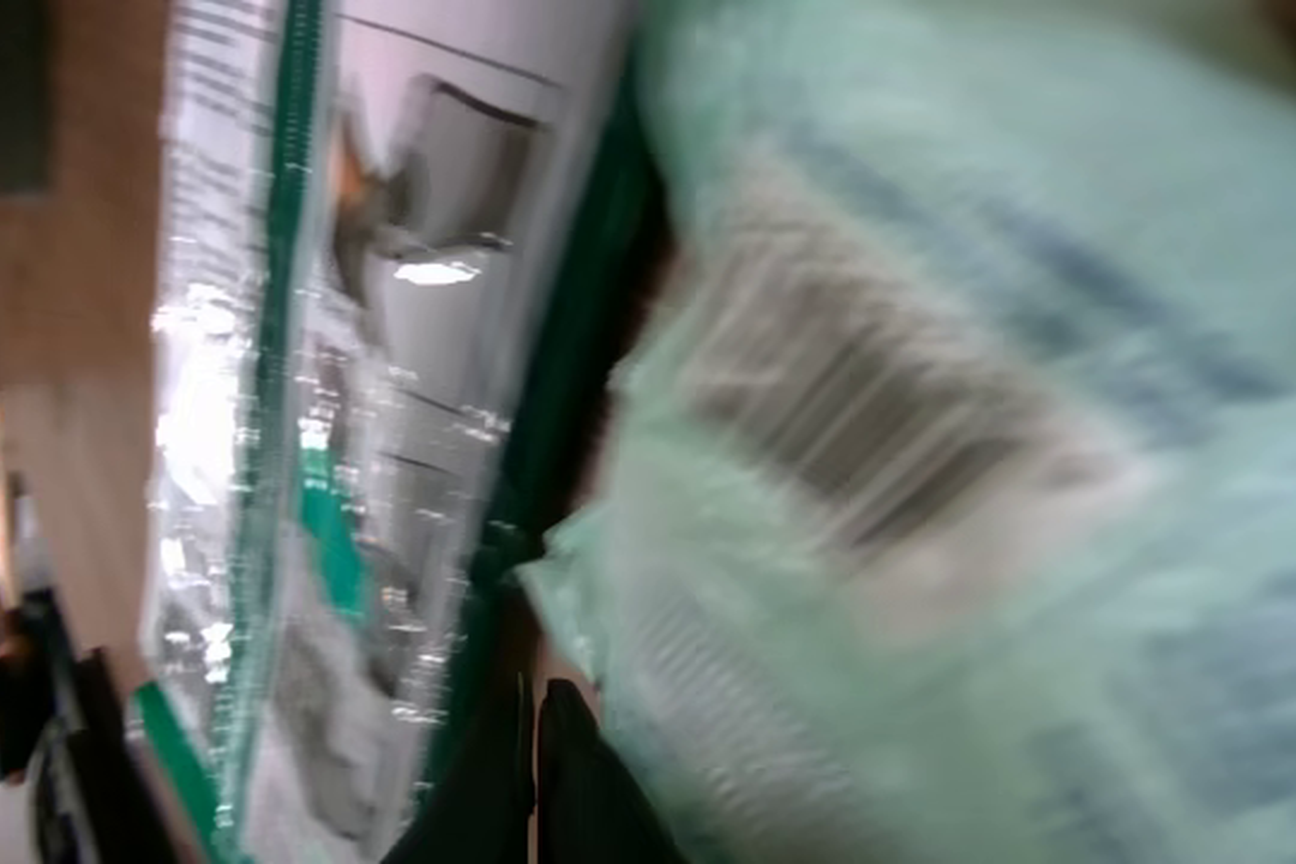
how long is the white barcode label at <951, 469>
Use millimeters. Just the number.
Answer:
34
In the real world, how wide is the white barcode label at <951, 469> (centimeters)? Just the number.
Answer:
2.1
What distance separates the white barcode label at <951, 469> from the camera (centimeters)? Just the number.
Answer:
6.0
